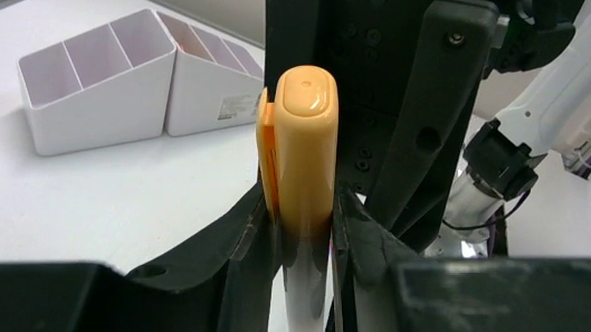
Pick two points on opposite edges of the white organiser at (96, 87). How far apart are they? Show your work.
Actual span ~ 13.4 cm
Edge pixels: (89, 31), (115, 143)
Span in pixels = sqrt((115 - 89)**2 + (143 - 31)**2) = 115 px
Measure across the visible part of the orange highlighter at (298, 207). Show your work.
Actual span ~ 1.8 cm
Edge pixels: (267, 207), (332, 207)
Span in pixels = 332 - 267 = 65 px
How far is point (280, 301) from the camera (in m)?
0.449
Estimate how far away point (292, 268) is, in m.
0.131
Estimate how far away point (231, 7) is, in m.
0.861
